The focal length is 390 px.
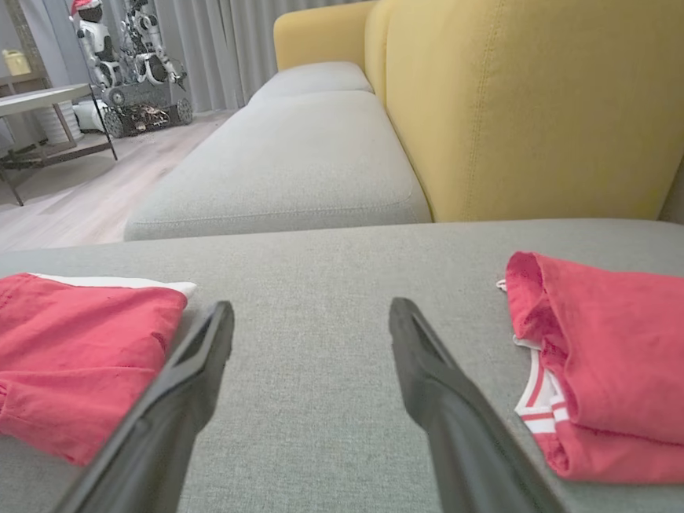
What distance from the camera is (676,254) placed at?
40.3 cm

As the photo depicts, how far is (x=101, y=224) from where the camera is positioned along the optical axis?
1510 mm

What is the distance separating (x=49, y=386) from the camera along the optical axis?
22.4cm

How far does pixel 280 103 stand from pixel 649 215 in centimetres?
111.4

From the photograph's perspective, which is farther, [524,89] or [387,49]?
[387,49]

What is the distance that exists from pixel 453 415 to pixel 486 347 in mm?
230

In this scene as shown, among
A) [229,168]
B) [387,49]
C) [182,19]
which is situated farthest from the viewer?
[182,19]

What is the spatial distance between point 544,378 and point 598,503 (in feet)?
0.251

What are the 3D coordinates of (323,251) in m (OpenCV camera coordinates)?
(-0.021, -0.006, 0.431)

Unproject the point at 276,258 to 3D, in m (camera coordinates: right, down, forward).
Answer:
(-0.072, 0.002, 0.422)

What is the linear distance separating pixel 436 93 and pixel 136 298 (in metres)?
0.579

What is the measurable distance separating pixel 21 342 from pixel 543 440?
0.344 meters

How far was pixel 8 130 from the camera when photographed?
7.926 feet

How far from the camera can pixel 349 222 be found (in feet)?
2.127

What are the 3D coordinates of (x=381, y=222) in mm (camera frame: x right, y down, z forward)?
(63, -55, 651)

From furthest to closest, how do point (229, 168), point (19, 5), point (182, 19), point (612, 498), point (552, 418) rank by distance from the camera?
point (182, 19) > point (19, 5) > point (229, 168) > point (552, 418) > point (612, 498)

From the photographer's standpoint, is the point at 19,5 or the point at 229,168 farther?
the point at 19,5

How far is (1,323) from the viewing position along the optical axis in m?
0.254

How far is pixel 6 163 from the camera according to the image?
2.283m

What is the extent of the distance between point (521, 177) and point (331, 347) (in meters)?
0.406

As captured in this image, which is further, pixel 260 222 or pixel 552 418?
pixel 260 222

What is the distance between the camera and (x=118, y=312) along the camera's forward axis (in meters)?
0.282

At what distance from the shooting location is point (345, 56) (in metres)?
2.673
